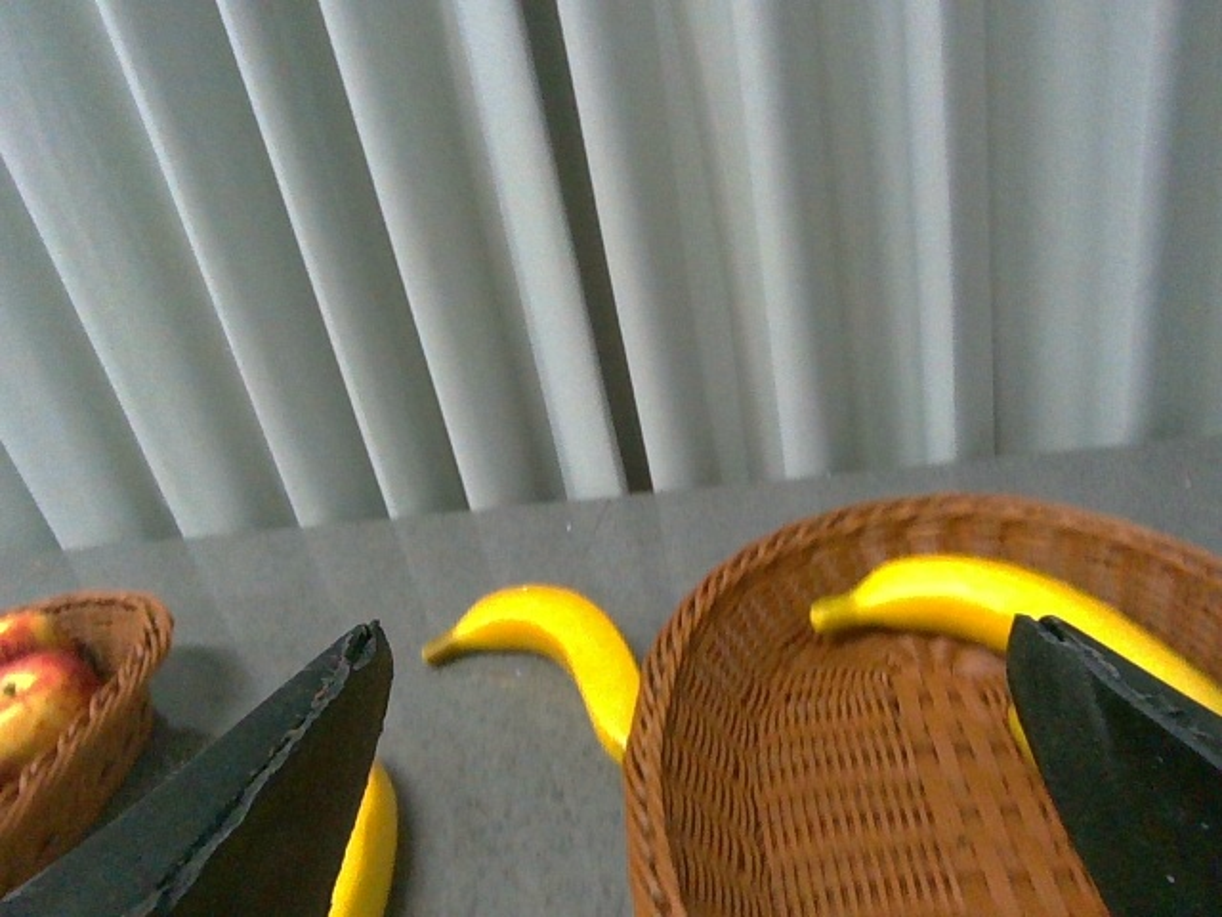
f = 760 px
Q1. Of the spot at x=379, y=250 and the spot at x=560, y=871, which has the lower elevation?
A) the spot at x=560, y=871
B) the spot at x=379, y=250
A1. A

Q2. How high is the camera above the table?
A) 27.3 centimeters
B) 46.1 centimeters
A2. A

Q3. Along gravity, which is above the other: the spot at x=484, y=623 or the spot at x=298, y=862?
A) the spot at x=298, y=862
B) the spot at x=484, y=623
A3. A

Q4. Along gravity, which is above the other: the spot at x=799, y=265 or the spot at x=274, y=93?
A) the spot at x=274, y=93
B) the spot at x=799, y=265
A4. A

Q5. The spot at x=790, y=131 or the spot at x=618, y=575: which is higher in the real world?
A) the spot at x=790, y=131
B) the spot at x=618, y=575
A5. A

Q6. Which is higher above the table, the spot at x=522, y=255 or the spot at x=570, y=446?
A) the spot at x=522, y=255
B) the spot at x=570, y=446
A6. A

